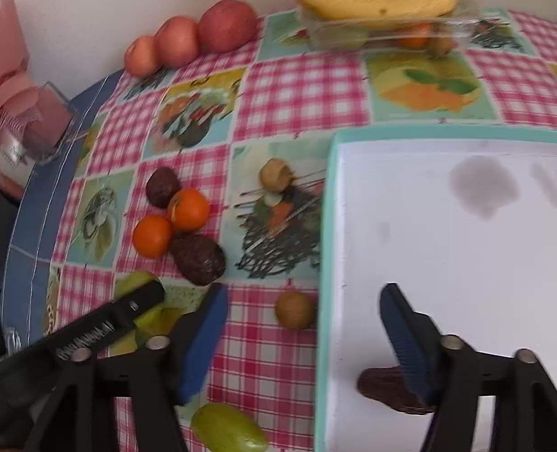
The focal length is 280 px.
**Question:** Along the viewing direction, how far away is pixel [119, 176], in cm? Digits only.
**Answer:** 29.2

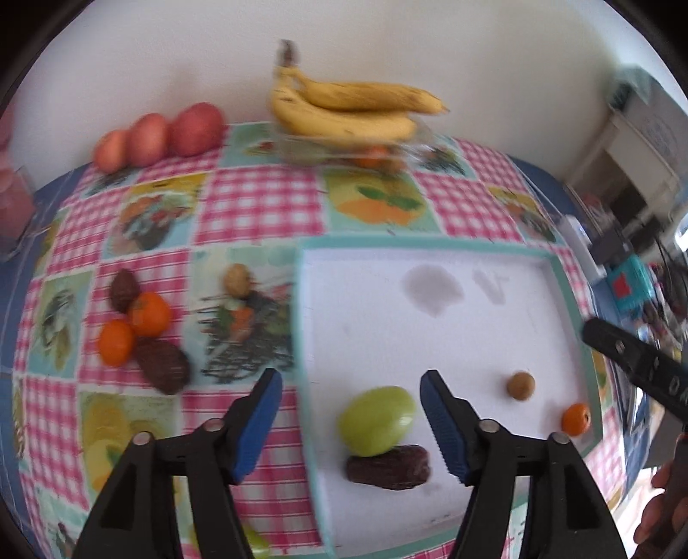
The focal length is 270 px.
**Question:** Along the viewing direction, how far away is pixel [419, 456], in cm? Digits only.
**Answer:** 13.6

